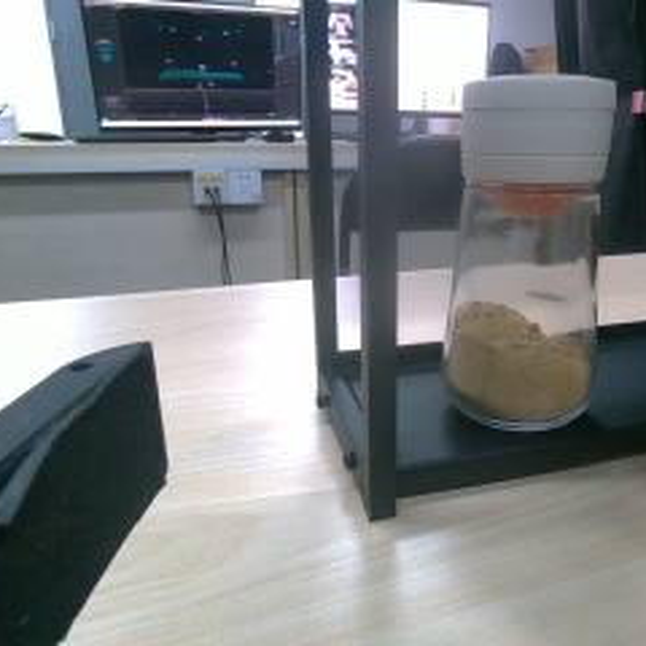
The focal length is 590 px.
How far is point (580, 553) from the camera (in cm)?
23.6
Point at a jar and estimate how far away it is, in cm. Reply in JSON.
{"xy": [518, 364], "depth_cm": 28.8}
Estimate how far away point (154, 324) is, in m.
0.533
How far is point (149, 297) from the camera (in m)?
0.623
